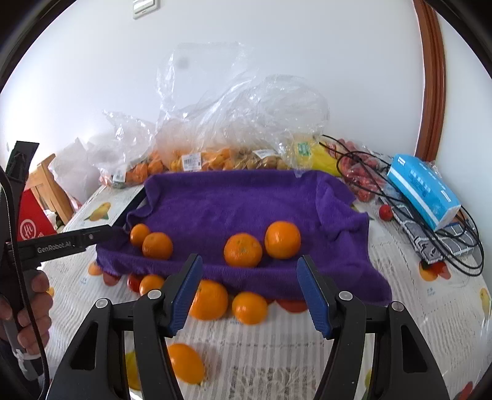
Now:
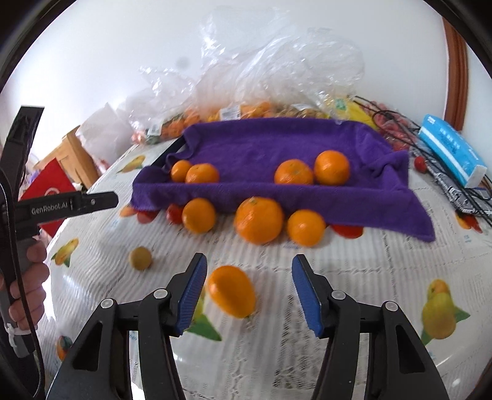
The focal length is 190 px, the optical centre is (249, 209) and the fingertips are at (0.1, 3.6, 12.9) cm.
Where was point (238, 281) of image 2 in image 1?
[190, 354]
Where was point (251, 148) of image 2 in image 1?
[208, 205]
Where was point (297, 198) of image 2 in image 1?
[242, 280]
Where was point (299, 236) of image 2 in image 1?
[242, 317]
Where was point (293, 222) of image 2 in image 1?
[237, 303]
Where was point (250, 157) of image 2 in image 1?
[207, 218]
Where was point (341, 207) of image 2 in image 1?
[286, 287]
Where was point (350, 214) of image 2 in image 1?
[296, 292]
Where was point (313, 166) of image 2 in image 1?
[263, 237]
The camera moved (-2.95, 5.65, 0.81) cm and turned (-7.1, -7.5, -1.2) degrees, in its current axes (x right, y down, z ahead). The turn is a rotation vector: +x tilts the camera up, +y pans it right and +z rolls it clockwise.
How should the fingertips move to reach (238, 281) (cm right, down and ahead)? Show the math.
Same point in image 1: (190, 354)
Lens distortion: too large to triangulate
Depth by eye ≈ 12.6 cm
Right of the camera ≈ -0.8 cm
Down from the camera ≈ 5.0 cm
Offset = (right, down, depth) - fingertips = (-0.8, 5.0, 12.6) - (0.1, 3.6, 12.9) = (-0.9, 1.4, -0.3) cm
Between the fingers? maybe
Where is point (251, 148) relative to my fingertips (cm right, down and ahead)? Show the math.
Same point in image 1: (208, 205)
Lens distortion: too large to triangulate
Depth by eye ≈ 30.3 cm
Right of the camera ≈ 0.2 cm
Down from the camera ≈ -10.1 cm
Offset = (right, down, depth) - fingertips = (0.2, -10.1, 30.3) - (0.1, 3.6, 12.9) = (0.1, -13.7, 17.4) cm
Between the fingers? no
